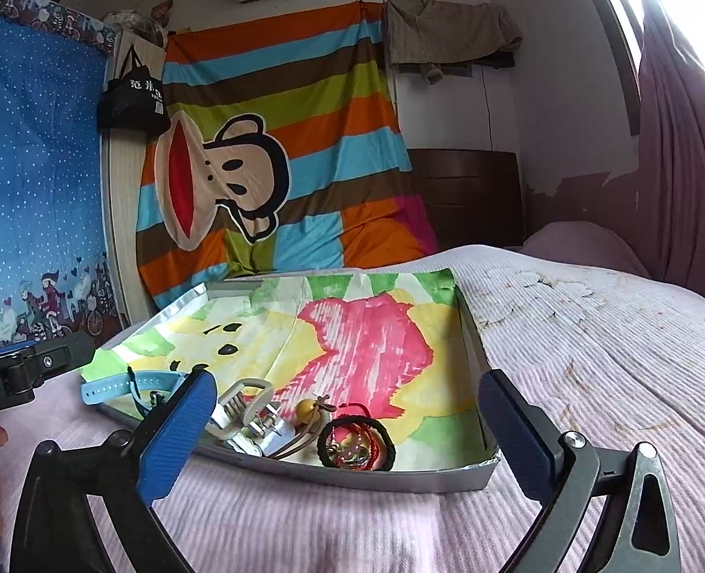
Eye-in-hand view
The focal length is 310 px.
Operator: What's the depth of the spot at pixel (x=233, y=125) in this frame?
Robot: About 133.2 cm from the camera.
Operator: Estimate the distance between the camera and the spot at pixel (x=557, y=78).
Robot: Its depth is about 95.5 cm.
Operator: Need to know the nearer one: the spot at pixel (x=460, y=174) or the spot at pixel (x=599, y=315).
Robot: The spot at pixel (x=599, y=315) is nearer.
